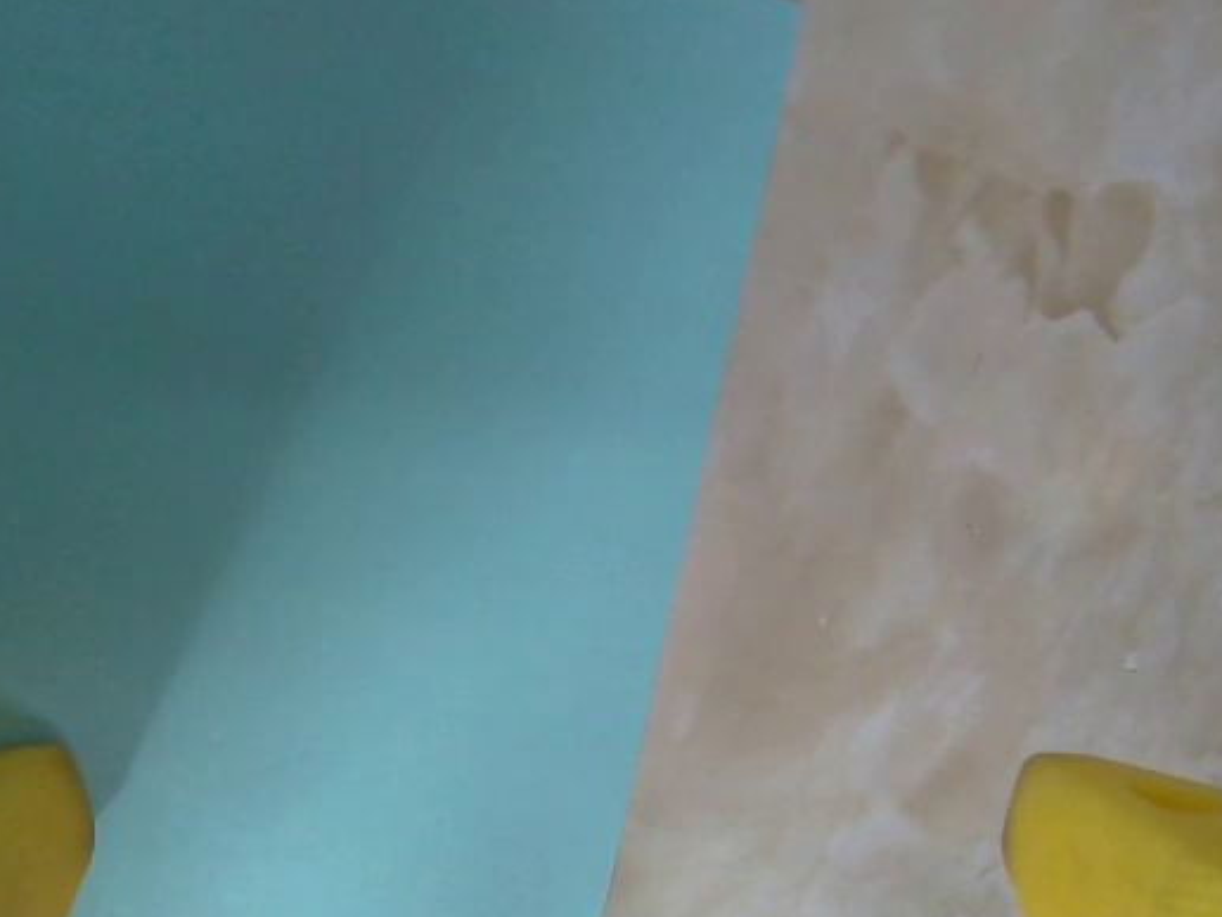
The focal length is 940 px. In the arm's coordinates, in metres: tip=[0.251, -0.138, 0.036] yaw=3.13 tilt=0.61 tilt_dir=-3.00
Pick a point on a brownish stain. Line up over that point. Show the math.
Brownish stain: pixel (1083, 245)
Spot straight below the gripper: (420, 673)
Offset right in the image: about 0.131 m
Offset up in the image: about 0.043 m
Image right, in the arm's axes = (cos(yaw), sin(yaw)) = (cos(3.13), sin(3.13)) = (-1.000, 0.012)
Image up, in the arm's axes = (-sin(yaw), cos(yaw)) = (-0.012, -1.000)
Move = offset right * image right + offset up * image up = 0.131 * (-1.000, 0.012) + 0.043 * (-0.012, -1.000) = (-0.132, -0.041) m
New position = tip + move = (0.251, -0.138) + (-0.132, -0.041) = (0.119, -0.179) m
Length of the move = sqrt((-0.132)^2 + (-0.041)^2) = 0.138 m
Lined up already (within 0.02 m)? 0.138 >= 0.02, so no
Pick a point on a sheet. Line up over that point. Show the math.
Sheet: pixel (266, 401)
Spot straight below the gripper: (420, 673)
Offset right in the image: about -0.015 m
Offset up in the image: about 0.038 m
Image right, in the arm's axes = (cos(yaw), sin(yaw)) = (cos(3.13), sin(3.13)) = (-1.000, 0.012)
Image up, in the arm's axes = (-sin(yaw), cos(yaw)) = (-0.012, -1.000)
Move = offset right * image right + offset up * image up = -0.015 * (-1.000, 0.012) + 0.038 * (-0.012, -1.000) = (0.015, -0.038) m
New position = tip + move = (0.251, -0.138) + (0.015, -0.038) = (0.266, -0.176) m
Length of the move = sqrt(0.015^2 + (-0.038)^2) = 0.041 m
Lined up already (within 0.02 m)? 0.041 >= 0.02, so no
